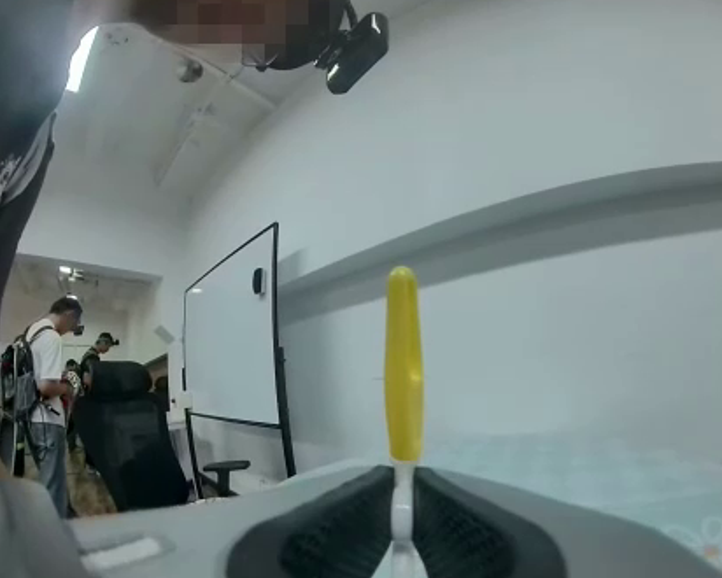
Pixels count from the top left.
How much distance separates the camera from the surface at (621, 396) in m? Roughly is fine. 0.6
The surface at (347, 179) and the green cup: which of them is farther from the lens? green cup not found
